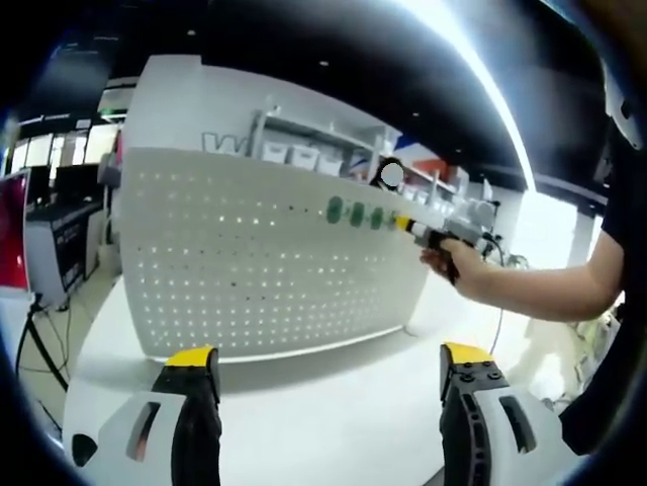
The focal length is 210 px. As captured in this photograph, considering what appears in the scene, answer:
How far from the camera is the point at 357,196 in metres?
0.375

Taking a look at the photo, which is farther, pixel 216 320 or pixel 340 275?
pixel 340 275

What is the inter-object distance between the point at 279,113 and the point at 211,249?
2147 mm

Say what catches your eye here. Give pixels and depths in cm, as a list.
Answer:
- white table [334,405]: 31.3 cm

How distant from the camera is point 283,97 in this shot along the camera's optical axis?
91.86 inches

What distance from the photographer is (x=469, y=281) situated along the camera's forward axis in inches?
10.53

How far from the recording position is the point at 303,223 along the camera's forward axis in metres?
0.341

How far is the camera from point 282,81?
2.225m

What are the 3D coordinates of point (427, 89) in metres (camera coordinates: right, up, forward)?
(1.307, 2.059, 2.016)

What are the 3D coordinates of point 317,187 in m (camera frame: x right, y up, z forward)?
(-0.014, 0.095, 0.332)

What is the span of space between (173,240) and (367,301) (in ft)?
1.354

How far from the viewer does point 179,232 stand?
24.9cm

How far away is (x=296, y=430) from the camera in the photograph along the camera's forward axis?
0.247m

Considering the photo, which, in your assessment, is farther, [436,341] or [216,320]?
[436,341]

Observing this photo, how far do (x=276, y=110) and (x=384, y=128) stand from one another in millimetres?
1606

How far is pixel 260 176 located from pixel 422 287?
1.769ft

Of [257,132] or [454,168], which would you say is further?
[454,168]

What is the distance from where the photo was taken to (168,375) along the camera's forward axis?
0.190ft
